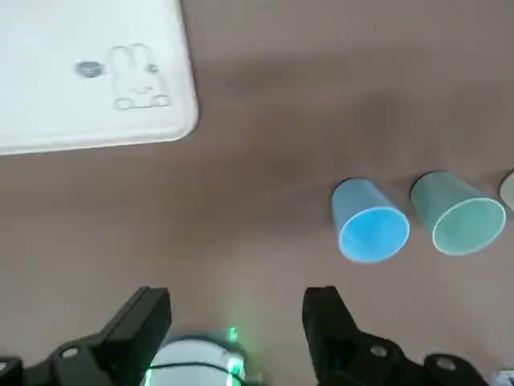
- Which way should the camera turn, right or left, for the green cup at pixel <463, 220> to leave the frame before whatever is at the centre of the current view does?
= left
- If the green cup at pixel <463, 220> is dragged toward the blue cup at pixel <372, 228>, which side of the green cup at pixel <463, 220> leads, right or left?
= left
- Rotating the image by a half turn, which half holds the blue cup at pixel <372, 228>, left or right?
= left
